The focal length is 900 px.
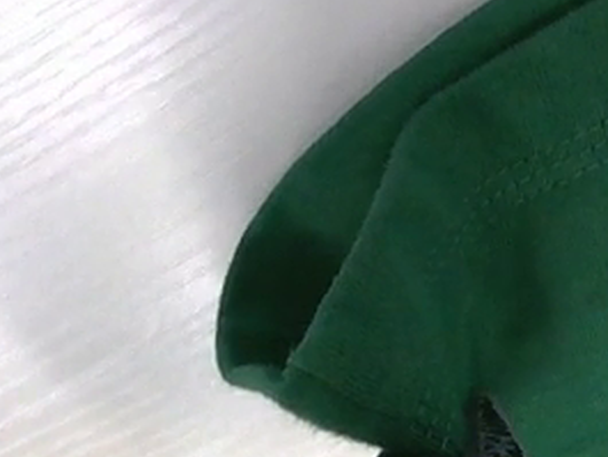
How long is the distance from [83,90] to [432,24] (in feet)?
0.152

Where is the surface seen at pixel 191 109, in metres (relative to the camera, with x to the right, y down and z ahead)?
(-0.015, -0.016, 0.125)

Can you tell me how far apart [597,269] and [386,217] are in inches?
1.46

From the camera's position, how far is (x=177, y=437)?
0.152m

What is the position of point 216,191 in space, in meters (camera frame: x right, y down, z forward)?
(-0.013, -0.005, 0.131)

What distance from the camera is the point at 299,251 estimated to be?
135mm

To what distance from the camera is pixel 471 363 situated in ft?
0.464

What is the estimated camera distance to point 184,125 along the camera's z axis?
0.126 metres

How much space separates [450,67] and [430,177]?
0.016 m

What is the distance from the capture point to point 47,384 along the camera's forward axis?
0.480 ft

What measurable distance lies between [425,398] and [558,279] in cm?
2.9

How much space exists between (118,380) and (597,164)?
82 mm

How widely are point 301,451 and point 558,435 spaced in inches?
1.81

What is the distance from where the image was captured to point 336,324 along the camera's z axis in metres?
0.131

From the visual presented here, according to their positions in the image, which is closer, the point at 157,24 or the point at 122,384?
the point at 157,24

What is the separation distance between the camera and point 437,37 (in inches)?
4.75

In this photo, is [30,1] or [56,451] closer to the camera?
[30,1]

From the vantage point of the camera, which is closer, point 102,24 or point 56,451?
point 102,24

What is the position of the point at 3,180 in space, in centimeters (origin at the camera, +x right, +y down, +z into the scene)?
(-4.1, -0.6, 13.0)

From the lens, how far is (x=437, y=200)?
0.130 meters

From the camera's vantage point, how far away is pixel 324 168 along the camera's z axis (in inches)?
5.09
